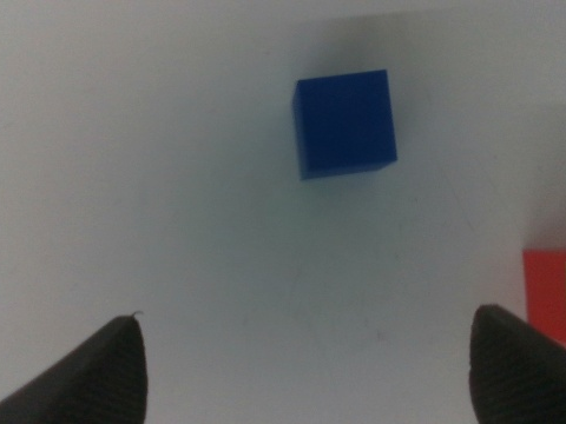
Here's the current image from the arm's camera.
depth at the spot at (13,388): 32.1 cm
camera-to-spot at (234,185) distance: 33.0 cm
depth reading for the spot at (493,83): 33.3 cm
est. distance the spot at (364,272) to the spot at (511,256): 9.2 cm
sensor-to-spot at (339,377) distance: 32.5 cm
camera-to-spot at (364,272) distance: 32.7 cm
the spot at (418,395) distance from lens: 32.5 cm
